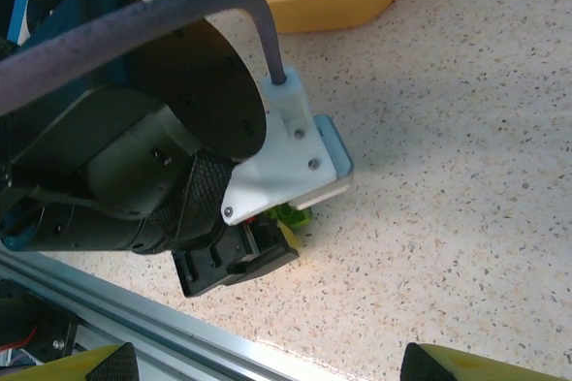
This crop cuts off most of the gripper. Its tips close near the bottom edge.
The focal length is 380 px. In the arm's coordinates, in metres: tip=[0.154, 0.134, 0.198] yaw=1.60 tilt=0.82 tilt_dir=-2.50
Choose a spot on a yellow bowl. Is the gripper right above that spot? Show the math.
Yellow bowl: pixel (303, 9)
Going straight down, the gripper lands at: (420, 315)
Offset right in the picture ≈ -0.053 m
Offset up in the picture ≈ 0.222 m
Picture right, in the arm's axes = (cos(yaw), sin(yaw)) = (cos(1.60), sin(1.60)) = (-0.029, 1.000)
Picture up, in the arm's axes = (-sin(yaw), cos(yaw)) = (-1.000, -0.029)
Move = offset right · picture right + offset up · picture up = -0.053 · (-0.029, 1.000) + 0.222 · (-1.000, -0.029) = (-0.220, -0.059) m
Target = tip + move = (0.154, 0.134) + (-0.220, -0.059) = (-0.066, 0.075) m
Distance to move = √((-0.220)² + (-0.059)²) = 0.228 m
Lined up (within 0.02 m)? 0.228 ≥ 0.02, so no
